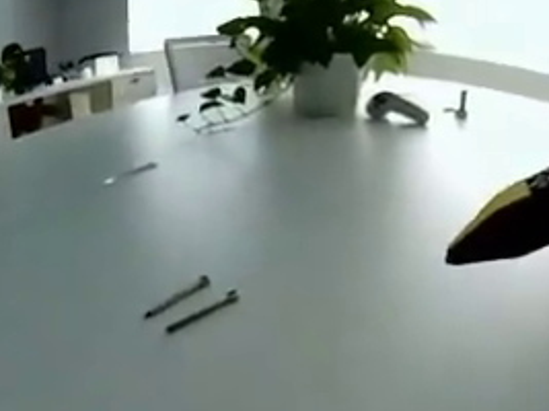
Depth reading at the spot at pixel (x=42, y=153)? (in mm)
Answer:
about 723 mm
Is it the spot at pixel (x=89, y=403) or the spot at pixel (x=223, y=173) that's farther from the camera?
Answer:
the spot at pixel (x=223, y=173)
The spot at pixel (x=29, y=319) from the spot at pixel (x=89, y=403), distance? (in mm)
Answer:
about 101 mm
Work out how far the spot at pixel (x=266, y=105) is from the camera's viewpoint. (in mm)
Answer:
about 970 mm
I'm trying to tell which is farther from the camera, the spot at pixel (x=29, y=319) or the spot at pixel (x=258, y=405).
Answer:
the spot at pixel (x=29, y=319)
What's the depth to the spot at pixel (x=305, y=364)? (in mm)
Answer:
about 211 mm
